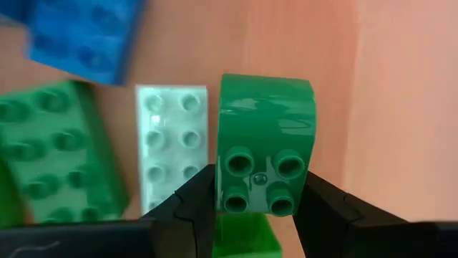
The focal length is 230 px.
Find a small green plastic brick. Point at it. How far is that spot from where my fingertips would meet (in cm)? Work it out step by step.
Where the fingertips would meet: at (252, 172), depth ~ 11.0 cm
Small green plastic brick: at (268, 115), depth ~ 7.1 cm
Ahead = object depth - fingertip depth = 7.1 - 11.0 = -3.9 cm
Right of the fingertips ~ 0.1 cm
Down from the fingertips ~ -2.4 cm
Total distance = sqrt(ahead**2 + right**2 + down**2) = sqrt((-3.9)**2 + 0.1**2 + (-2.4)**2) = 4.6 cm
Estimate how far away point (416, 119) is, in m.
0.133
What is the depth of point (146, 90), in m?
0.099
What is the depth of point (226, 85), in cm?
7.5
